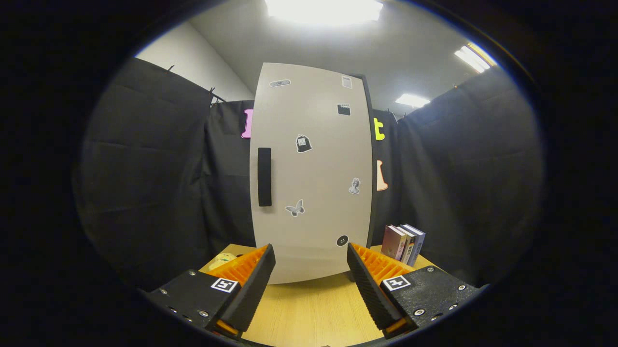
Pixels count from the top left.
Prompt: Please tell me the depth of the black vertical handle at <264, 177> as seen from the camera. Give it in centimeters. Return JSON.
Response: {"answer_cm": 30.7}

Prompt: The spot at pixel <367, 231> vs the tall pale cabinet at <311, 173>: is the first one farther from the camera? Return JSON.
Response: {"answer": true}

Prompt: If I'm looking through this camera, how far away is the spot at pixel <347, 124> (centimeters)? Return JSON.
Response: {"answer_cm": 39.3}

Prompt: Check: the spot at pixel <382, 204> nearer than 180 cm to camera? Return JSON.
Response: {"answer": true}

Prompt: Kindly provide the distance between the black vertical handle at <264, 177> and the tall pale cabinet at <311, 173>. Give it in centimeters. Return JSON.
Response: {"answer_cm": 10.8}

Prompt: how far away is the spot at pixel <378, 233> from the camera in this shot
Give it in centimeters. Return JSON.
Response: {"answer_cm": 124.5}

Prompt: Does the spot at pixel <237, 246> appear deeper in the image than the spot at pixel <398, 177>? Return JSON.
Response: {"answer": false}

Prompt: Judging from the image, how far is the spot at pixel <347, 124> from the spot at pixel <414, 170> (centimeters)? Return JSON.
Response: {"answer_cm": 121.3}

